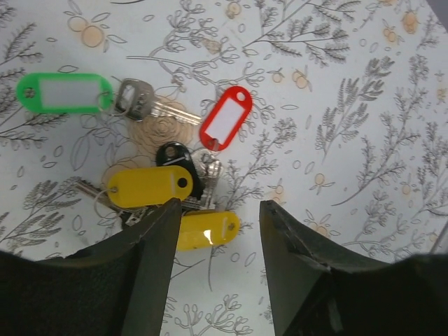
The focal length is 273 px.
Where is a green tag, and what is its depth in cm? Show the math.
Position in the image: (63, 93)
Edge pixels: (65, 72), (65, 113)
Apparent size = 113 - 72 = 41 px
Physical size ≈ 2.3 cm
Depth = focal length · physical size / apparent size = 273 · 2.3 / 41 = 15.3 cm
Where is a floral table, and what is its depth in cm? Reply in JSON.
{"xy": [351, 105], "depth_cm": 21.5}
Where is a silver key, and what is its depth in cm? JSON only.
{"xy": [136, 100], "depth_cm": 16.5}
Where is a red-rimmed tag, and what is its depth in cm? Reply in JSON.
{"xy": [226, 117], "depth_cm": 18.2}
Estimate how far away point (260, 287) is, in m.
0.191
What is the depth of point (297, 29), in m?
0.200
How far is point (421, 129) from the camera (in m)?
0.239
